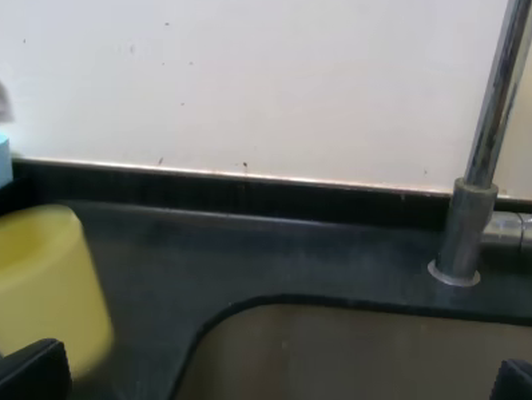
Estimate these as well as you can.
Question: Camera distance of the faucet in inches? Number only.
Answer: 15.1

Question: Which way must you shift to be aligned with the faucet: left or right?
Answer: right

